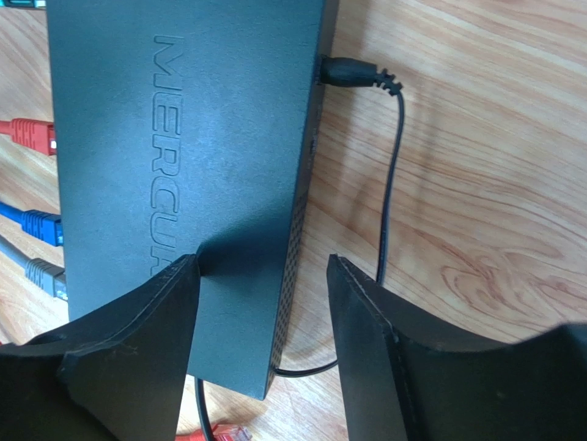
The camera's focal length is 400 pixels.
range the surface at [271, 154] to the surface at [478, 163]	69mm
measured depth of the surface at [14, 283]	246mm
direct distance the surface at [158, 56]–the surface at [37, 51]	99mm
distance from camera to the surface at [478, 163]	136mm
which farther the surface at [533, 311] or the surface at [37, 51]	the surface at [37, 51]
